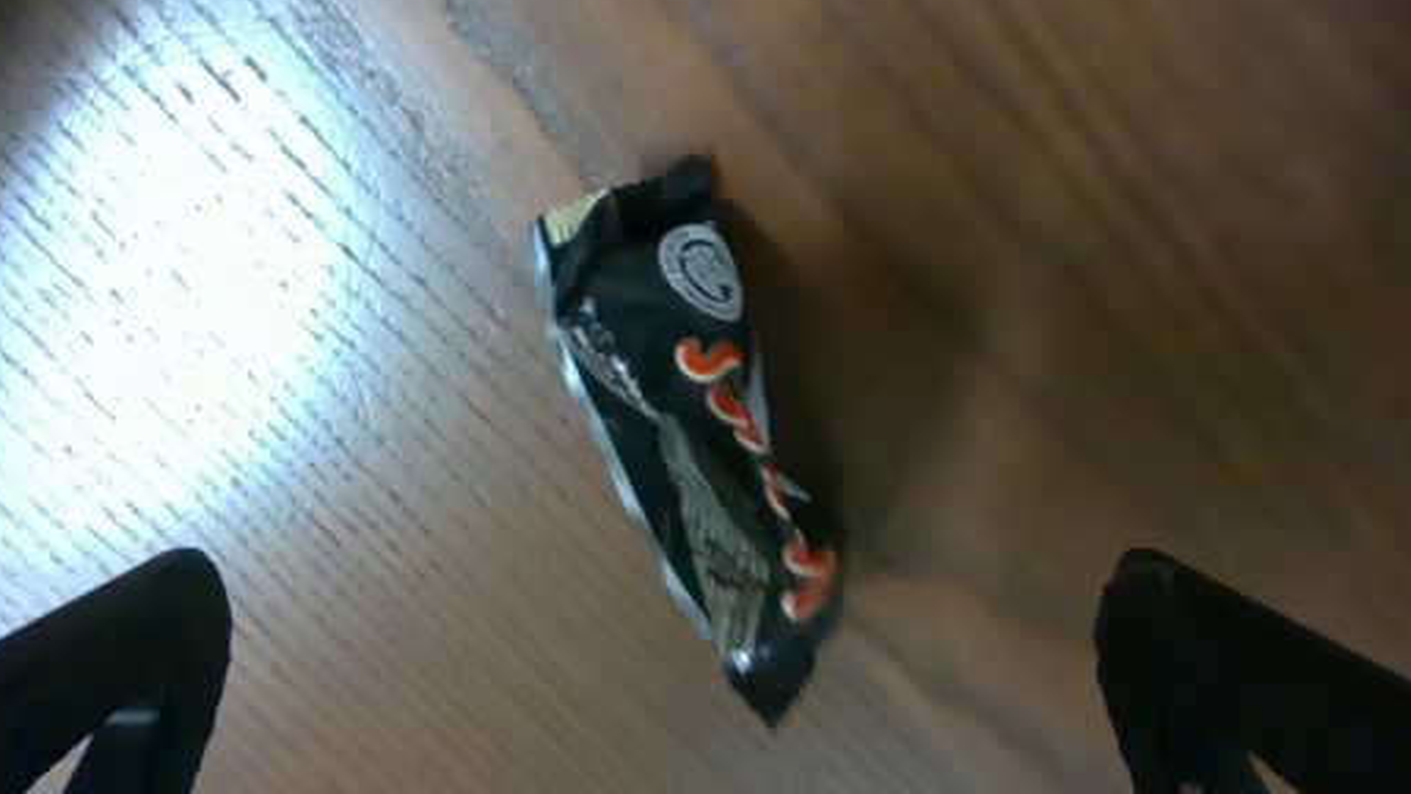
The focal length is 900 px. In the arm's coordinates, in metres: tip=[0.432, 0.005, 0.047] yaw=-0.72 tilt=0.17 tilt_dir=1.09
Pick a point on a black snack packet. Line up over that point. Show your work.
Black snack packet: pixel (640, 279)
Where the gripper would land: (669, 468)
Error right in the image: about -0.005 m
Error up in the image: about 0.028 m
Image right, in the arm's axes = (cos(yaw), sin(yaw)) = (cos(-0.72), sin(-0.72)) = (0.752, -0.659)
Image up, in the arm's axes = (-sin(yaw), cos(yaw)) = (0.659, 0.752)
Move = error right * image right + error up * image up = -0.005 * (0.752, -0.659) + 0.028 * (0.659, 0.752) = (0.015, 0.024) m
Target = tip + move = (0.432, 0.005) + (0.015, 0.024) = (0.447, 0.029) m
Length of the move = sqrt(0.015^2 + 0.024^2) = 0.028 m
Lined up before the move (within 0.02 m)? 0.028 >= 0.02, so no
